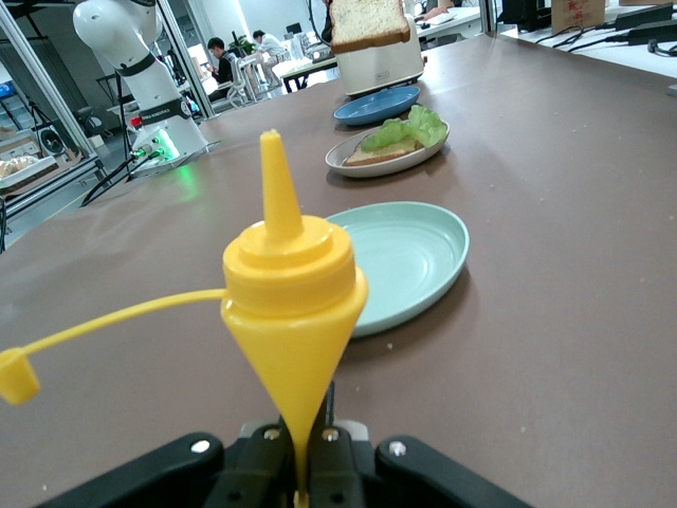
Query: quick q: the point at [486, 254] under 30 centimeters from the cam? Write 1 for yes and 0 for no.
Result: 0
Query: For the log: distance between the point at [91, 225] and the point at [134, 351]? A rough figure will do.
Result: ~54 centimeters
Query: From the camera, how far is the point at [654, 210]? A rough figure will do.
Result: Roughly 35 centimeters from the viewpoint.
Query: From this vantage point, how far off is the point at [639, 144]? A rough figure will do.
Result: Depth: 45 centimeters.
